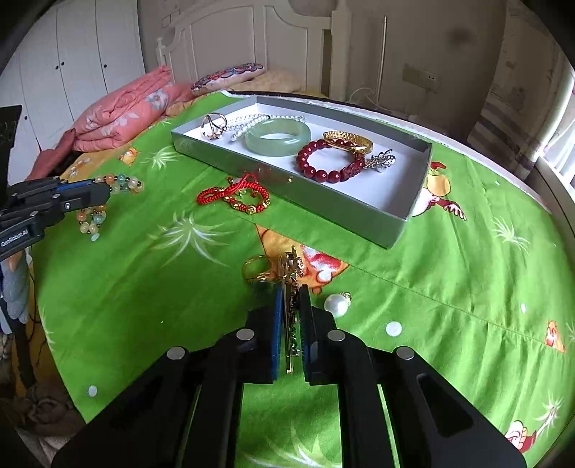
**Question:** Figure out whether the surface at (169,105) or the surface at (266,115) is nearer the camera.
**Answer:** That's the surface at (266,115).

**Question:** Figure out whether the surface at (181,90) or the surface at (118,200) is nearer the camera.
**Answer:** That's the surface at (118,200).

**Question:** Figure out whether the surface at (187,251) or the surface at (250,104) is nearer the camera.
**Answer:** That's the surface at (187,251).

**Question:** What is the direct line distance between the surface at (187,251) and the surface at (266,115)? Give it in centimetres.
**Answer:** About 26.8 cm.

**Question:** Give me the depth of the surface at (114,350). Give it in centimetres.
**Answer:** Roughly 10.2 cm from the viewpoint.

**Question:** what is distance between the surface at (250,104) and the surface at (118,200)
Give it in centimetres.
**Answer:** Straight line: 25.7 cm.

